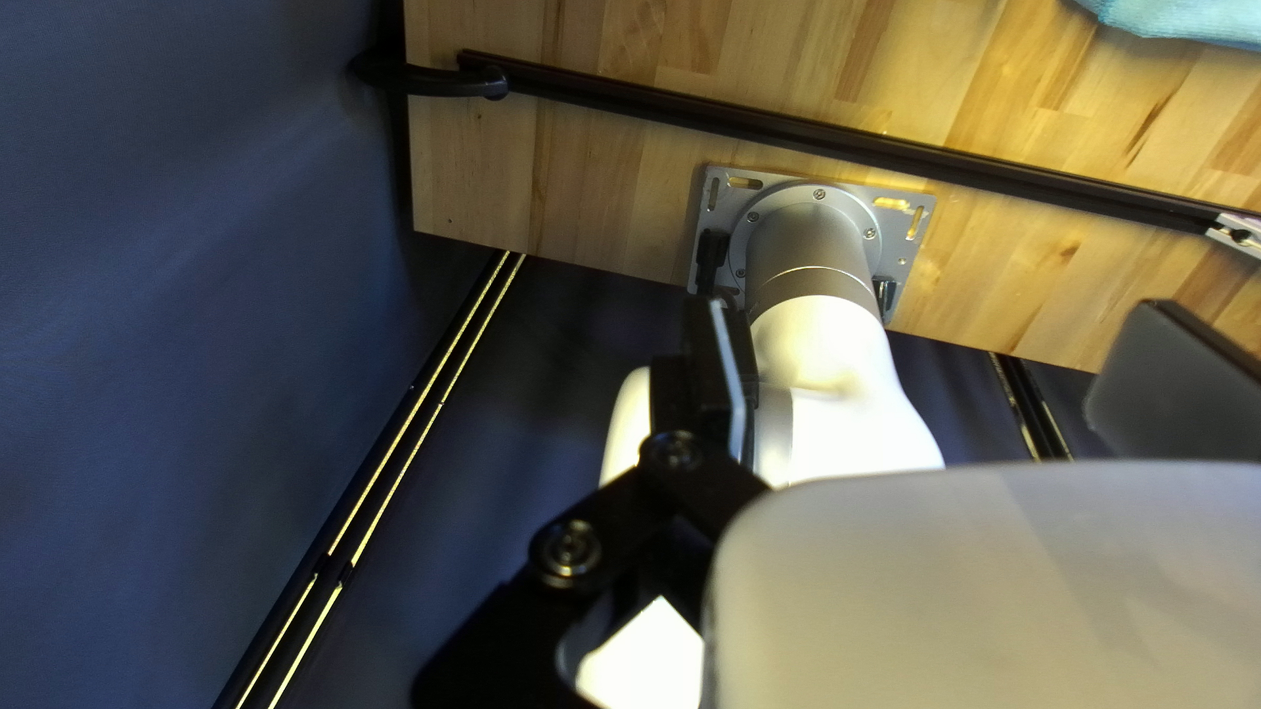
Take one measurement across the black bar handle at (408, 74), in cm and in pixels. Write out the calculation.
True size ≈ 11.9 cm
Edges: (348, 66), (508, 88)
Apparent size = sqrt((508 - 348)^2 + (88 - 66)^2) = 162 px
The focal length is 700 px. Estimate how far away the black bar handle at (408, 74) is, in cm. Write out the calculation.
Depth = focal length * true size / apparent size = 700 * 11.9 / 162 = 51.4 cm
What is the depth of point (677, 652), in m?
0.338
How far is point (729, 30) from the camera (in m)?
0.503
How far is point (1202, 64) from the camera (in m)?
0.469
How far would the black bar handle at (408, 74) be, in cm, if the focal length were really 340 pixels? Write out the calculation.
Depth = focal length * true size / apparent size = 340 * 11.9 / 162 = 25.0 cm
